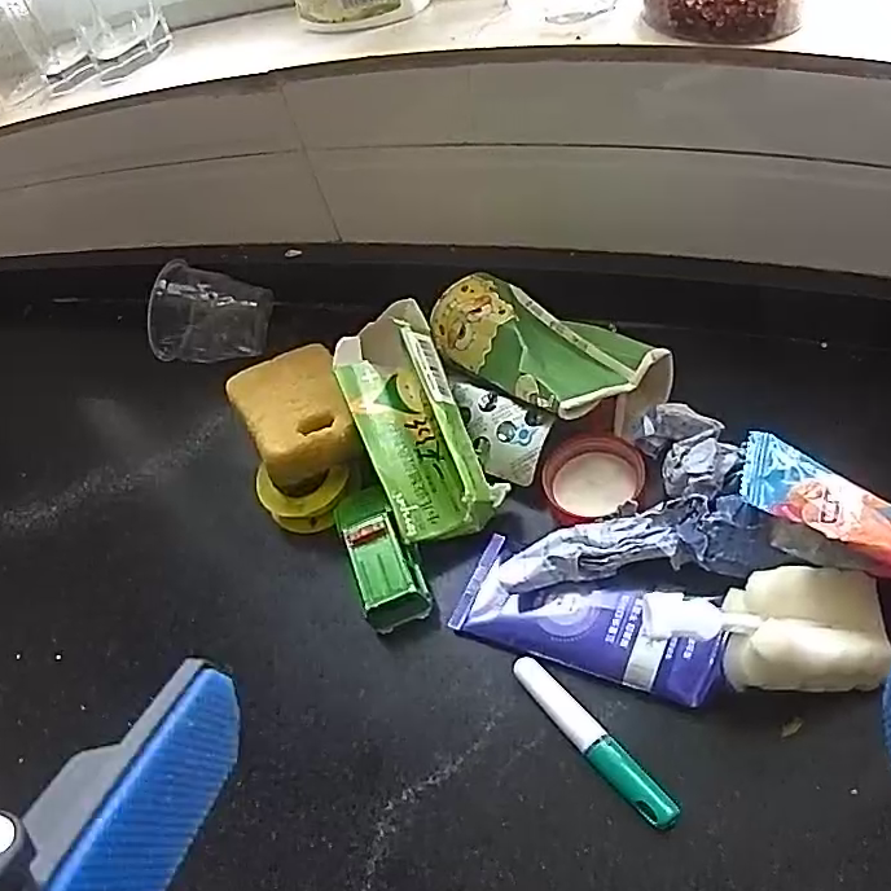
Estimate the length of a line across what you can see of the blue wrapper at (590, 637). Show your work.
Actual span ≈ 4.0 cm
Edges: (578, 669), (610, 587)
Apparent span = √((610 − 578)² + (669 − 587)²) = 88 px
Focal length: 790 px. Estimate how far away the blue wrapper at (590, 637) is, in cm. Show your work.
Distance from the camera = focal length × actual span ÷ apparent span = 790 × 4.0 ÷ 88 = 35.9 cm
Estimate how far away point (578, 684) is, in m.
0.350
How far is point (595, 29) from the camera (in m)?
0.350
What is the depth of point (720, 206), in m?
0.405
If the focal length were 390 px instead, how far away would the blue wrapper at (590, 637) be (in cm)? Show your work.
Distance from the camera = focal length × actual span ÷ apparent span = 390 × 4.0 ÷ 88 = 17.7 cm
